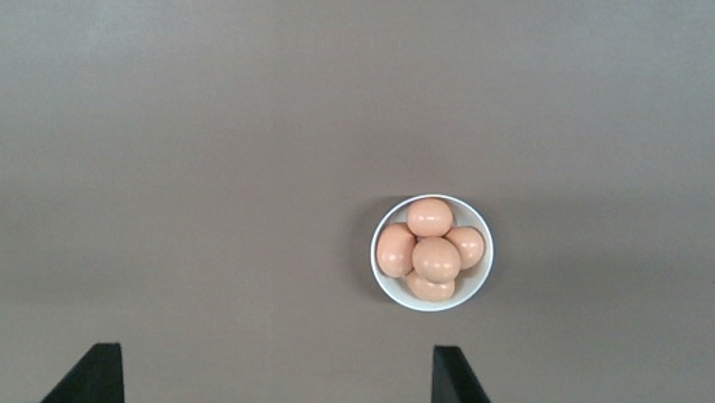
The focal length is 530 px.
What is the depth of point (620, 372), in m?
0.574
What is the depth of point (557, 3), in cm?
51.4
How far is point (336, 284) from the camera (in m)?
0.569
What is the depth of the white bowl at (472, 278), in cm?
51.7
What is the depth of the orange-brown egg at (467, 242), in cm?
50.3
